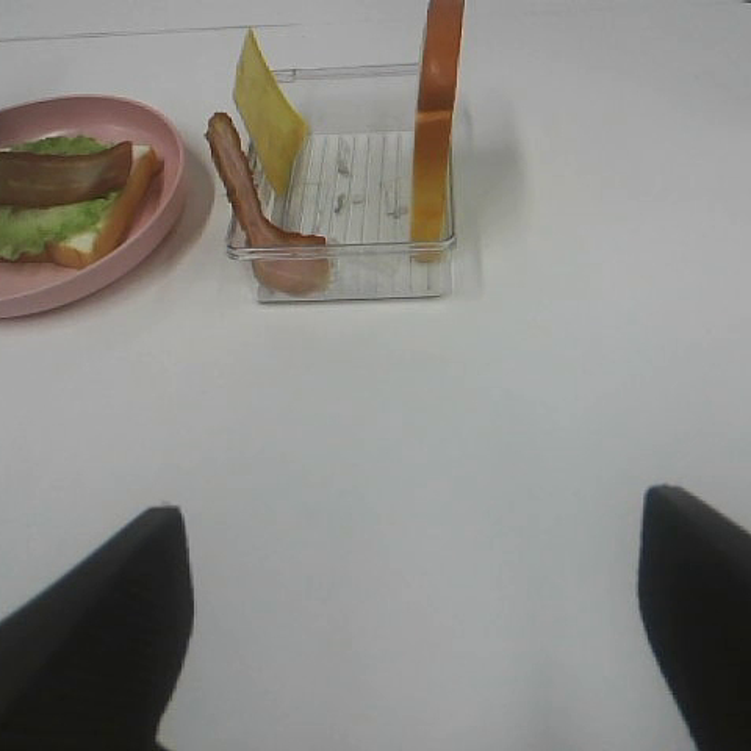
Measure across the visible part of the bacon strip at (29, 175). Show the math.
Real size ≈ 3.3 cm
Endpoints: (29, 205), (30, 154)
Apparent size = sqrt((30 - 29)^2 + (205 - 154)^2) = 51 px
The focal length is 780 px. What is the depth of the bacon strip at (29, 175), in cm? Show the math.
Depth = focal length * real size / apparent size = 780 * 3.3 / 51 = 50.5 cm
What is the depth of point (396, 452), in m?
0.41
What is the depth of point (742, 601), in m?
0.09
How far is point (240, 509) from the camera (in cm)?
39.2
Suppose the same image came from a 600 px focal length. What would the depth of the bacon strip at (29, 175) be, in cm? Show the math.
Depth = focal length * real size / apparent size = 600 * 3.3 / 51 = 38.8 cm
